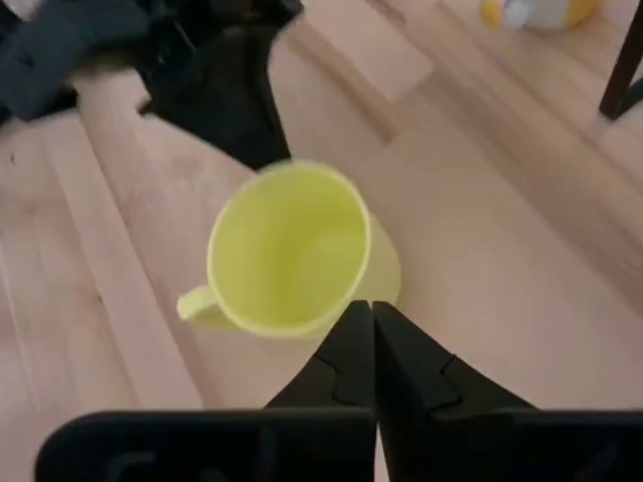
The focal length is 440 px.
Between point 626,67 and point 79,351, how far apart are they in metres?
0.415

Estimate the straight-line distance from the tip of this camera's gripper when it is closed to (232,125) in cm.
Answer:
14.8

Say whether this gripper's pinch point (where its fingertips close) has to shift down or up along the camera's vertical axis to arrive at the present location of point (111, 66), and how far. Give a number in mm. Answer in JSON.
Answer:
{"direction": "up", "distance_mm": 89}

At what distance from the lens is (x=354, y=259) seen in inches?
11.08

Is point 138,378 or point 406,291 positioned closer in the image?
point 406,291

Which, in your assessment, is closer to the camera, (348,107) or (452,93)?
(452,93)

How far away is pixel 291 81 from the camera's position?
356mm

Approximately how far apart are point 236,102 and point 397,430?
0.181m

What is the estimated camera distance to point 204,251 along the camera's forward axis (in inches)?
13.26

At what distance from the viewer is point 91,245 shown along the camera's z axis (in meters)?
0.385

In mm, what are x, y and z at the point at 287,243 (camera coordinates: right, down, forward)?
(-21, 1, 273)

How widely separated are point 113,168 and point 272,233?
8.95 inches

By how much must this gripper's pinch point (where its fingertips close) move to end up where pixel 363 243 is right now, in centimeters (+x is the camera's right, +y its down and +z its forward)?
(1.3, -1.8, 17.3)

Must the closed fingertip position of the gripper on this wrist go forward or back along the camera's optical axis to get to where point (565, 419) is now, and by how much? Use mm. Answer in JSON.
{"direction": "back", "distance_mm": 74}

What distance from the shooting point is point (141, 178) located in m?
0.386

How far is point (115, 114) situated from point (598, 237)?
1.378 feet

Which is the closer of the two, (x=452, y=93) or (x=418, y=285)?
(x=418, y=285)

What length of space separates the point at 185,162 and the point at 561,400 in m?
0.323

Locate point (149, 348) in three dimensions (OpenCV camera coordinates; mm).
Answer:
(-129, 81, 328)

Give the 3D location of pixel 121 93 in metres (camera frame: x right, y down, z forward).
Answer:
(-0.198, -0.146, 0.433)

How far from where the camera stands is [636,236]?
231 millimetres

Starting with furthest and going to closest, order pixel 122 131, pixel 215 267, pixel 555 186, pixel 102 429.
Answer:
pixel 122 131
pixel 555 186
pixel 215 267
pixel 102 429

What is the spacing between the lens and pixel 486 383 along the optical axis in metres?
0.065

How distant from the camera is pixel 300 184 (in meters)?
0.233

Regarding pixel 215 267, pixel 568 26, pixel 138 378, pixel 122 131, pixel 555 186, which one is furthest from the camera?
pixel 122 131

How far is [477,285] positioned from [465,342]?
0.112 ft

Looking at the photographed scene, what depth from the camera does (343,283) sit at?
10.99 inches
